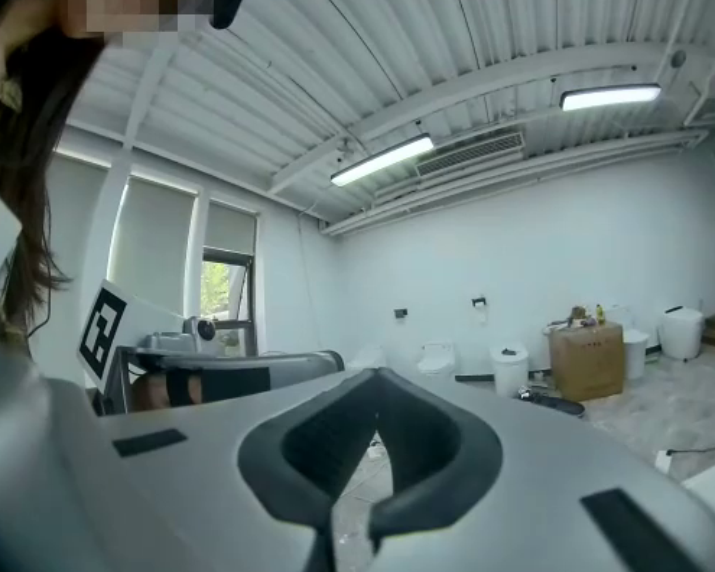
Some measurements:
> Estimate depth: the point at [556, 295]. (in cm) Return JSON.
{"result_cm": 197.5}
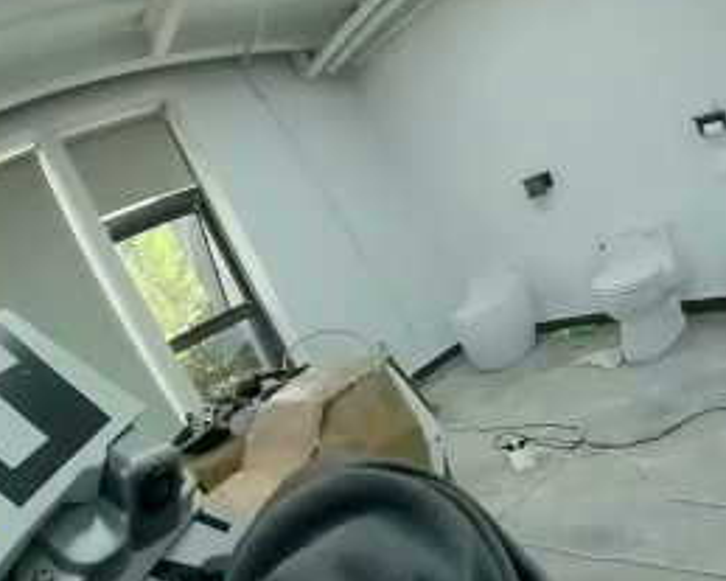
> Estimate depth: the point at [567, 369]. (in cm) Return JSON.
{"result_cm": 226.6}
